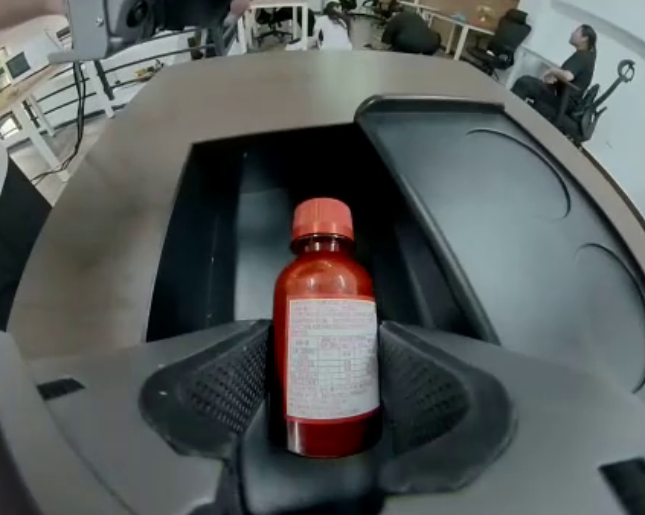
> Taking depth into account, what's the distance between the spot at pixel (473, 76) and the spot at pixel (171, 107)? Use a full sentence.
Measured in 3D, the distance from the spot at pixel (473, 76) to the spot at pixel (171, 107) is 67.0 centimeters.
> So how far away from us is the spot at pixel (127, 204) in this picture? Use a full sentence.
The spot at pixel (127, 204) is at a depth of 19.5 centimeters.
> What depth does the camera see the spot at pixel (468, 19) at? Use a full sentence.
The spot at pixel (468, 19) appears at a camera distance of 212.8 centimeters.
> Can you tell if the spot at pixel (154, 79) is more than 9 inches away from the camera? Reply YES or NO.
YES
